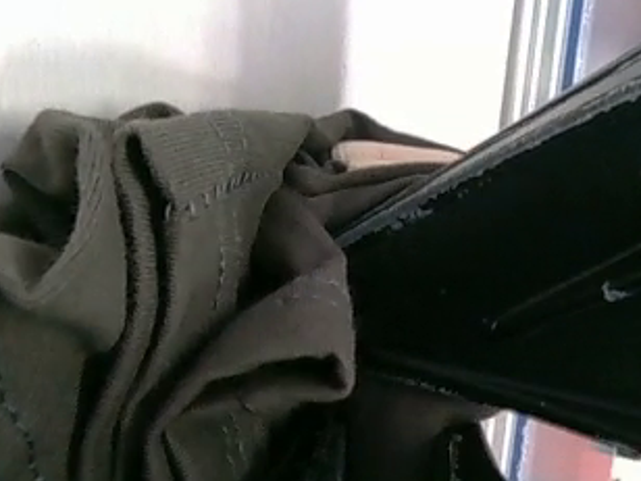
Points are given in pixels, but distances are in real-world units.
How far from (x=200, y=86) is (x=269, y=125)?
0.043 ft

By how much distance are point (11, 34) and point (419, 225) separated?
0.053 m

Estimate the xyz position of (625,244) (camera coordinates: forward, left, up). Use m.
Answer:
(0.098, -0.038, 0.000)

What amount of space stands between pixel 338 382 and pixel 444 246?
0.90 inches

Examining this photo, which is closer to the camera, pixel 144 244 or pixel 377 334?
pixel 144 244

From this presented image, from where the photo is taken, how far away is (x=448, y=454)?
0.370ft

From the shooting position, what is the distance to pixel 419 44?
0.620ft

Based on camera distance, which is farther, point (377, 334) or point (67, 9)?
point (377, 334)

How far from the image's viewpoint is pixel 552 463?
42.6cm

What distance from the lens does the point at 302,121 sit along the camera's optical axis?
12.4 centimetres

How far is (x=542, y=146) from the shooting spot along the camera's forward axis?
3.85 inches

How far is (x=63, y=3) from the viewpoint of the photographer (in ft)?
0.317

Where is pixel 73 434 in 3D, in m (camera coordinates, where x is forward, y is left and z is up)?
(0.091, 0.026, -0.021)

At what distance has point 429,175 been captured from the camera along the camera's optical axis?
0.396ft

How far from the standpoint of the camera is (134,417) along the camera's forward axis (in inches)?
3.68

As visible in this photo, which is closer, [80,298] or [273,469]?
[80,298]

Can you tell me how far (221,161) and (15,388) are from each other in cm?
3.6
